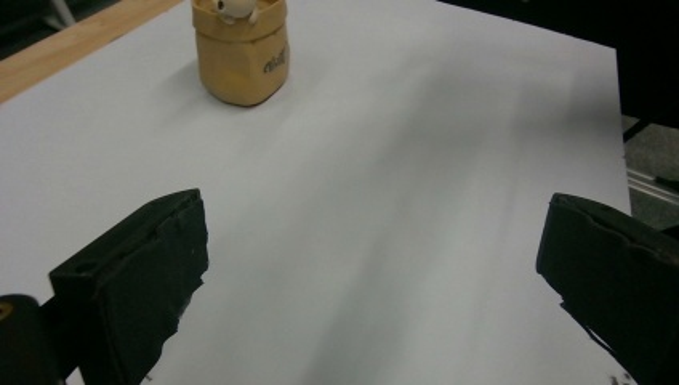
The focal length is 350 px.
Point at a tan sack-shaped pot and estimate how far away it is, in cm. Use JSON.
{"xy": [244, 48], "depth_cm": 26.6}
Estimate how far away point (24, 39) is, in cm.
142.1
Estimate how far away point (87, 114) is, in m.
0.290
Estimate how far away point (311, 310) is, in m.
0.203
